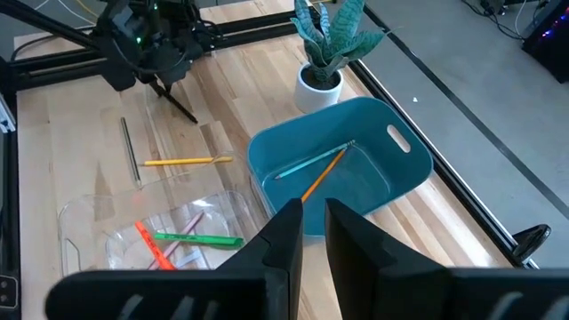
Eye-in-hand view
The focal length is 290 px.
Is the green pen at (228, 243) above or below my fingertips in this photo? below
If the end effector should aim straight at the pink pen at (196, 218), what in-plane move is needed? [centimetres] 17.0 centimeters left, 20.8 centimeters down
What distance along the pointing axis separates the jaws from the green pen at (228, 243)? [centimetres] 29.9 centimeters
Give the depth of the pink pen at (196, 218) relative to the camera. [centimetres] 49.1 centimeters
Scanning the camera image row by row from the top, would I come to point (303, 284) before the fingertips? no
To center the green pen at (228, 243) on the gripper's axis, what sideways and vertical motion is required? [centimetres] 11.3 centimeters left, 23.6 centimeters down
